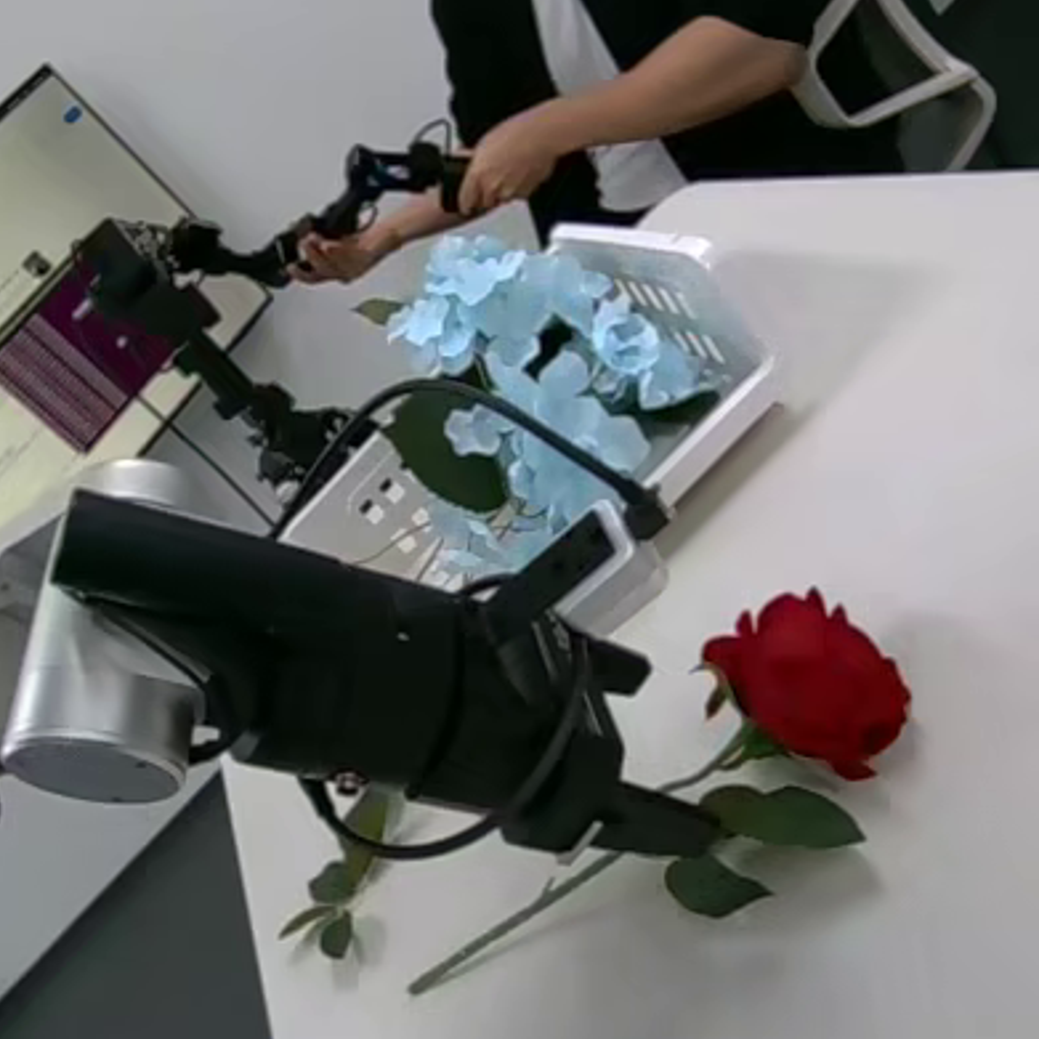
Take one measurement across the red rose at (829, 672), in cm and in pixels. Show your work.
Real size ~ 6.0 cm
Endpoints: (765, 732), (867, 638)
Size in pixels = sqrt((867 - 765)**2 + (732 - 638)**2) = 139 px
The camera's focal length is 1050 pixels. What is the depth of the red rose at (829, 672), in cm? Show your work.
Distance from the camera = focal length * real size / size in pixels = 1050 * 6.0 / 139 = 45.3 cm
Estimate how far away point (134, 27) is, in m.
2.141
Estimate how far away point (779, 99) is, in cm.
118.5
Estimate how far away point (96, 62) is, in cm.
214.7
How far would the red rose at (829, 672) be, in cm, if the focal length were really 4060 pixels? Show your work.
Distance from the camera = focal length * real size / size in pixels = 4060 * 6.0 / 139 = 175.3 cm
